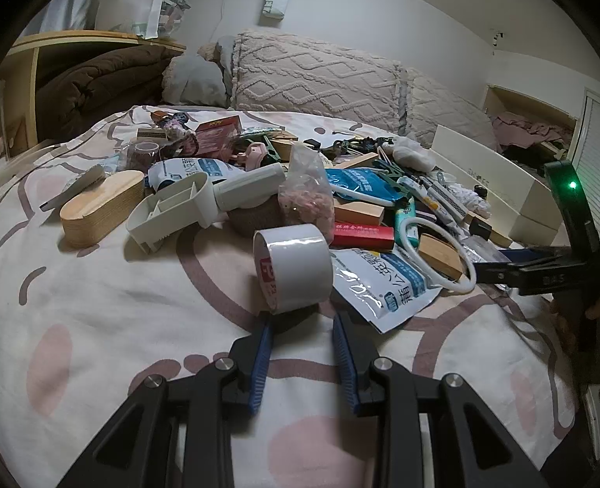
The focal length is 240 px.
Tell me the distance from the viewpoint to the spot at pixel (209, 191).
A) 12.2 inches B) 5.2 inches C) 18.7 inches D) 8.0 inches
B
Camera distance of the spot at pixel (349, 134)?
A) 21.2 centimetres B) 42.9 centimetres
B
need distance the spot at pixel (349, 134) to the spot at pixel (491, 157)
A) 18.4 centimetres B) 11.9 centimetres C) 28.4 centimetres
C
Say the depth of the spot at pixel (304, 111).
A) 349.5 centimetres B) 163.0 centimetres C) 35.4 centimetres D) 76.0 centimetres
D
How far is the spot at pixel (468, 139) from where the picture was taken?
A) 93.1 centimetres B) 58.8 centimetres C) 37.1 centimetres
C
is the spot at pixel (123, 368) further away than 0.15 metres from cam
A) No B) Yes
A
